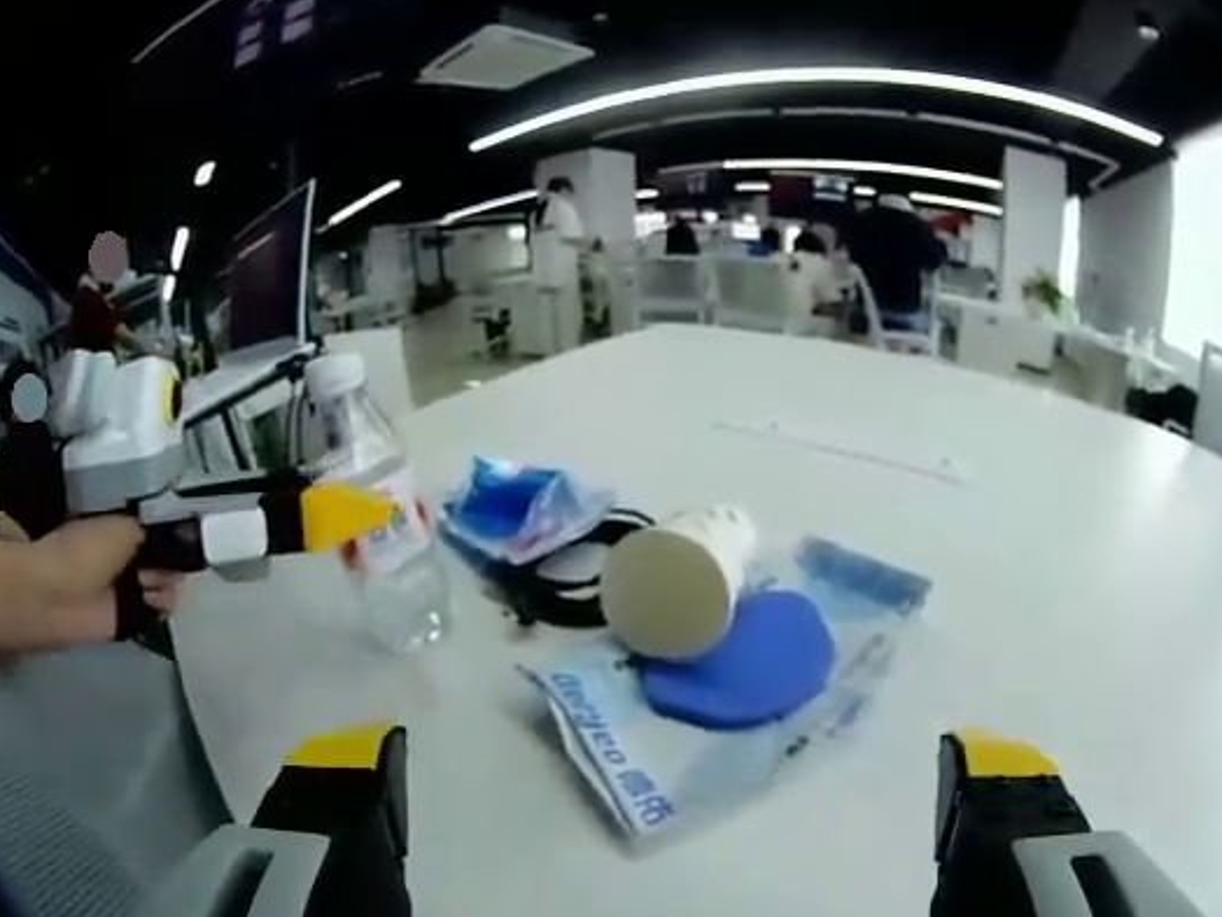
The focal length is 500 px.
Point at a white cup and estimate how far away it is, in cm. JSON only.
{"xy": [672, 579], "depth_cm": 22.7}
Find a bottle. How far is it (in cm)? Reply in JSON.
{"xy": [392, 563], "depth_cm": 23.6}
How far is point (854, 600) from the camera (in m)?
0.277
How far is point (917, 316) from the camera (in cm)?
222.1
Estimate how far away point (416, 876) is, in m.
0.150
